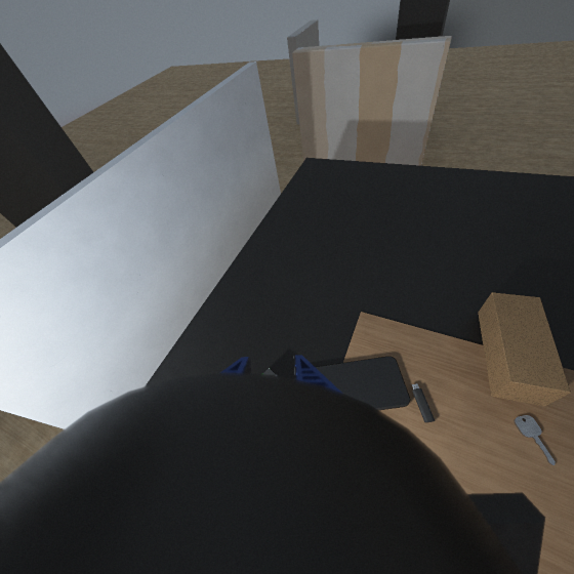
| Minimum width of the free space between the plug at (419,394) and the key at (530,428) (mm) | 92 |
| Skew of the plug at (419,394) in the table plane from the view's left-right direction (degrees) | 83 |
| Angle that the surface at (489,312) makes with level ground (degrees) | 90 |
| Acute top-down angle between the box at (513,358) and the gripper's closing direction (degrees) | 74 |
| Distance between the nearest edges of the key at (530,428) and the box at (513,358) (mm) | 16 |
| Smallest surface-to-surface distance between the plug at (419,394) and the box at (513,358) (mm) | 82 |
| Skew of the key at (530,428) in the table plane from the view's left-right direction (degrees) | 80 |
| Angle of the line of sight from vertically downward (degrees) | 39 |
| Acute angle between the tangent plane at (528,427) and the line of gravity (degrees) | 90 |
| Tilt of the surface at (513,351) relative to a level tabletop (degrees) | 0 |
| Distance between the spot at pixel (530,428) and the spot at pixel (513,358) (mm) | 85 |
